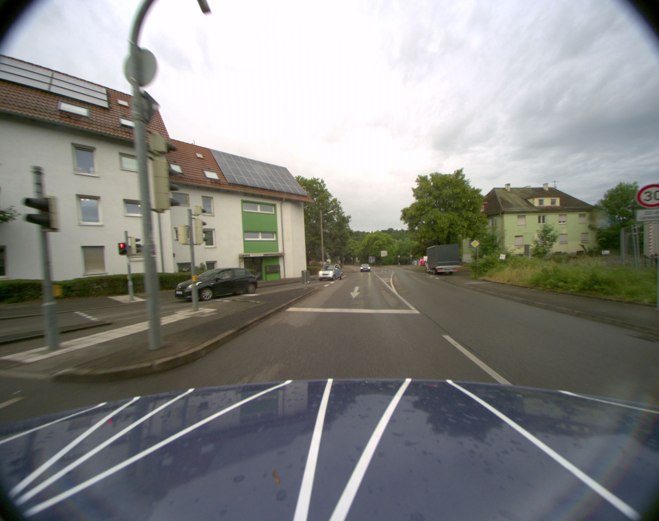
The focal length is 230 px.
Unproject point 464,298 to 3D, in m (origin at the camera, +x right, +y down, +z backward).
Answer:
(5.83, 1.54, -10.09)

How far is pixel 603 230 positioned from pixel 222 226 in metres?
48.4

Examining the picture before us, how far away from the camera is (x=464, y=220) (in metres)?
28.9

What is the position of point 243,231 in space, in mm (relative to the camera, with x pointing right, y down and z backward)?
(-8081, -2971, -21522)

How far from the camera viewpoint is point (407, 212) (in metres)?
31.0

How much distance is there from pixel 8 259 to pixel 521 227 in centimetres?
4811

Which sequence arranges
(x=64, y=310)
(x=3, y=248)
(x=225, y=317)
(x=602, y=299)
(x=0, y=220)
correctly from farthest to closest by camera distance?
1. (x=3, y=248)
2. (x=0, y=220)
3. (x=64, y=310)
4. (x=602, y=299)
5. (x=225, y=317)

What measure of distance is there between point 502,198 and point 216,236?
129 ft

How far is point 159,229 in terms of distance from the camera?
14707mm

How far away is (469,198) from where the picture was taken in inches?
1139

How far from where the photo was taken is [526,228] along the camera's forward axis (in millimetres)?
33145

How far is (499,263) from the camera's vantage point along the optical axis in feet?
53.6

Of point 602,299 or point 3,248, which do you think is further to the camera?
point 3,248

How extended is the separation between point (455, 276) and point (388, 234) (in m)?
54.9

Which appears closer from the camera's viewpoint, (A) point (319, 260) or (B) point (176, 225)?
(B) point (176, 225)

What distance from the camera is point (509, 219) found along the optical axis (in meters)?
32.7

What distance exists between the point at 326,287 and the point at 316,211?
26.1 m

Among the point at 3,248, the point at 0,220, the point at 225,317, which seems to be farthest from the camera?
the point at 3,248

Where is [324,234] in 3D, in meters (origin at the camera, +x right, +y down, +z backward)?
(-1.11, -5.07, -41.76)

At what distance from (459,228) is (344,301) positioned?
24847 millimetres

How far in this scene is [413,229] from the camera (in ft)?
108

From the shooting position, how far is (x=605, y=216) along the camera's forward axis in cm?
3534
